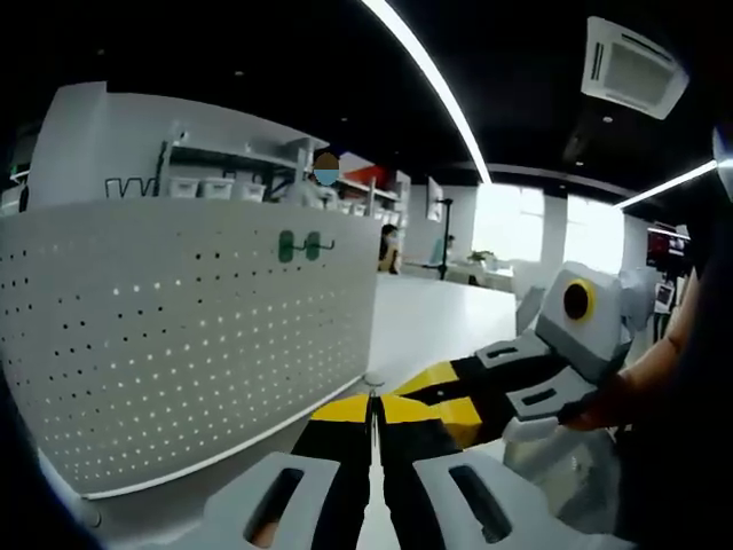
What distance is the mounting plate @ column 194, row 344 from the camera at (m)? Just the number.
0.22

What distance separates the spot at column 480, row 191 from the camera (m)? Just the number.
4.83

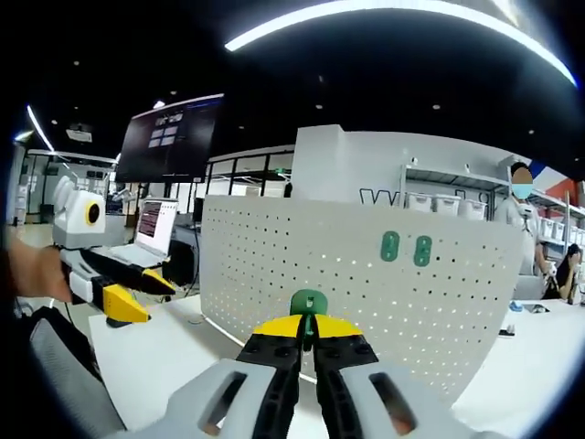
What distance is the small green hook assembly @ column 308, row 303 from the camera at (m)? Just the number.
0.12

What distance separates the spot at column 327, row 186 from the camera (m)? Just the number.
2.78

